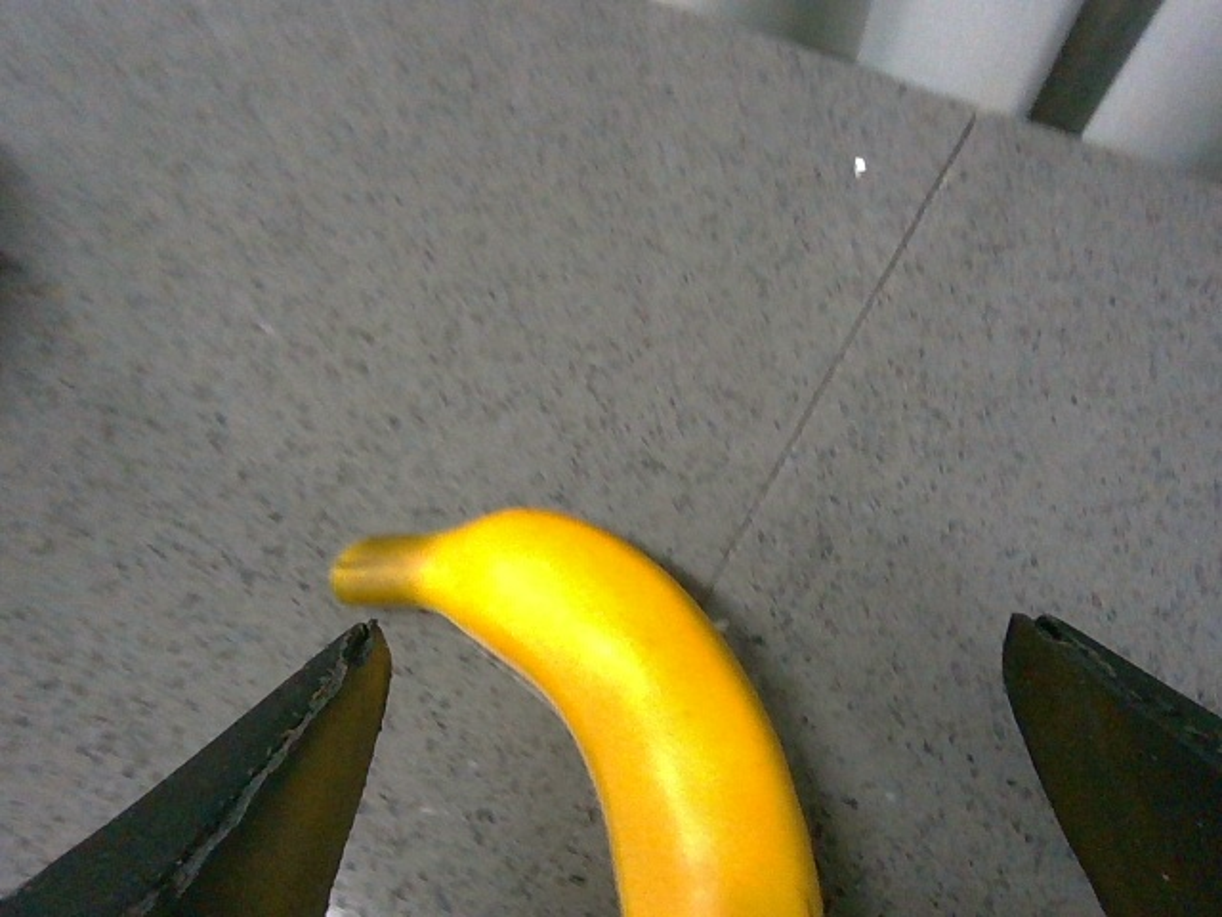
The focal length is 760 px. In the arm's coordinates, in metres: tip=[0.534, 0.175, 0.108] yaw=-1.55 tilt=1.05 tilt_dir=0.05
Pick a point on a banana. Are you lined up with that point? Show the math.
Banana: at (663, 715)
Going straight down, the gripper lands at: (665, 714)
Gap right in the image ≈ 0.000 m
Gap up in the image ≈ 0.000 m
Image right, in the arm's axes = (cos(yaw), sin(yaw)) = (cos(-1.55), sin(-1.55)) = (0.021, -1.000)
Image up, in the arm's axes = (-sin(yaw), cos(yaw)) = (1.000, 0.021)
Move = gap right · image right + gap up · image up = 0.000 · (0.021, -1.000) + 0.000 · (1.000, 0.021) = (0.000, 0.000) m
Target = tip + move = (0.534, 0.175) + (0.000, 0.000) = (0.534, 0.175) m
Distance to move = √(0.000² + 0.000²) = 0.000 m
Lined up (within 0.02 m)? 0.000 < 0.02, so yes
